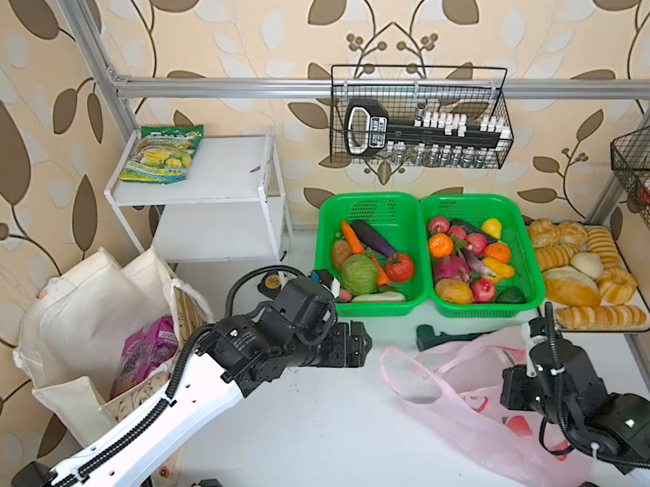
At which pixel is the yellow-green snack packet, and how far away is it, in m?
(162, 156), 0.855 m
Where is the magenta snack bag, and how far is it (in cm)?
(139, 355), 84.1 cm
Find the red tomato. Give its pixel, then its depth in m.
(399, 269), 1.043 m
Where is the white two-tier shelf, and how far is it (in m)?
(230, 203), 0.825 m
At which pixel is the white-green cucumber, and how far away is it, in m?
(386, 297), 1.023 m
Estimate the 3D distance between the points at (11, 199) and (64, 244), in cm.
15.3
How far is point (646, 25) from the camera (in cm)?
85.0
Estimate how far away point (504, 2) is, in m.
0.817
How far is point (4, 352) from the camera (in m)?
0.667
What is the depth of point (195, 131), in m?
0.920
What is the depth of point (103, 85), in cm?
91.7
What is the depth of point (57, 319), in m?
0.777
